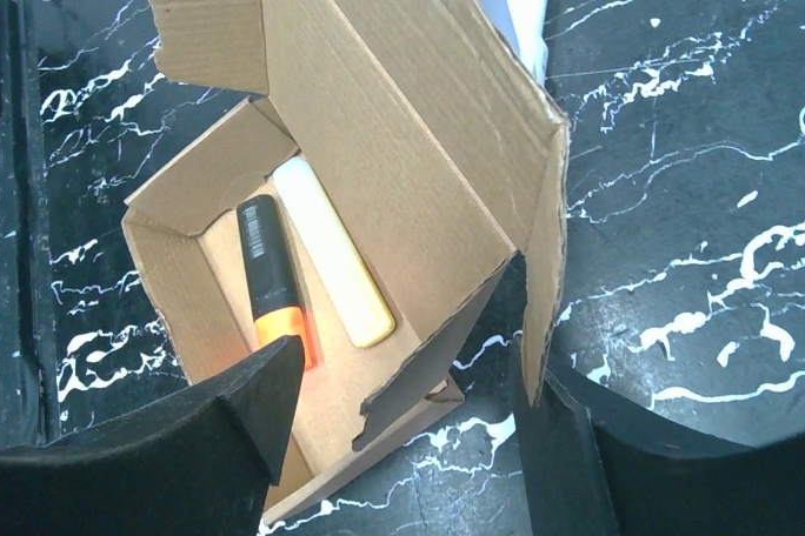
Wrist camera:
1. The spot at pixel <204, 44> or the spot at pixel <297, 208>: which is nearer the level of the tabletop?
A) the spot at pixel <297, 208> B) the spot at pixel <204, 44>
A
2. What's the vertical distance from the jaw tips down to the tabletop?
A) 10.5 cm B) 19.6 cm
A
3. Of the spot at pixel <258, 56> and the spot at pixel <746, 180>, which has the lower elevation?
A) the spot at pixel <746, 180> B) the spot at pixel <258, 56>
A
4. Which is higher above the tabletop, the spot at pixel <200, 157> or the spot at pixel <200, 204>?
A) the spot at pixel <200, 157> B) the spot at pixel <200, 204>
A
